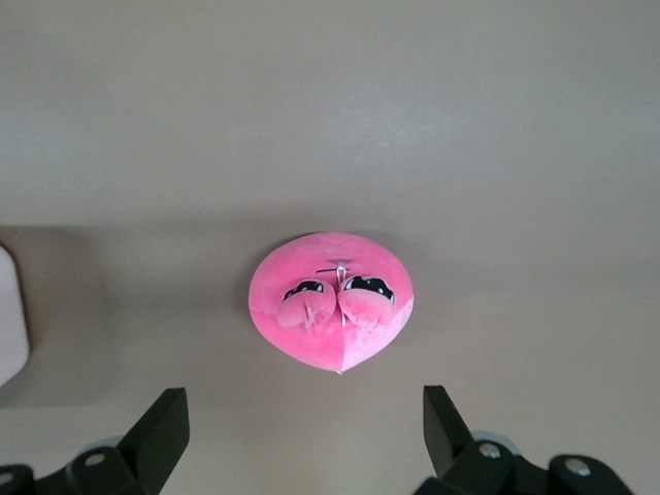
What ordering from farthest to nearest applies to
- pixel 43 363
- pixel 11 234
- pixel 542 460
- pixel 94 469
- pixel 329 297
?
pixel 542 460
pixel 43 363
pixel 11 234
pixel 329 297
pixel 94 469

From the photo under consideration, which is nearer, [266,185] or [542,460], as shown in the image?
[266,185]

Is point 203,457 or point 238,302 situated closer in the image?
point 238,302

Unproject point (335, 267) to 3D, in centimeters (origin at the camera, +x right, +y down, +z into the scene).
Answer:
(0.3, 1.9, 40.8)

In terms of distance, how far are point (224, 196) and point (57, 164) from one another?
0.213 meters

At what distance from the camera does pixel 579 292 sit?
0.546 meters

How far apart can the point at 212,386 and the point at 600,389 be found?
0.562 metres

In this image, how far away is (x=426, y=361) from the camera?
1.847 ft

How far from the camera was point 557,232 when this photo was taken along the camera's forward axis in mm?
529

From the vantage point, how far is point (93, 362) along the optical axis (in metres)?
0.554

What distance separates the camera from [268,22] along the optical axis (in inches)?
18.56

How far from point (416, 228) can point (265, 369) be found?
28.6cm

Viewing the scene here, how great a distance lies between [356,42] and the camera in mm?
478

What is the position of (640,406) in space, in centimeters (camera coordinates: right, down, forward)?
(45.5, 23.3, 58.3)

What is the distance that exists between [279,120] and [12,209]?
364 millimetres

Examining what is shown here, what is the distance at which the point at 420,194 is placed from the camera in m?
0.516

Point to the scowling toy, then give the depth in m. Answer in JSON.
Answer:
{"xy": [332, 301], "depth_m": 0.364}

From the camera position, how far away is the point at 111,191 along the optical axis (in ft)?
1.667
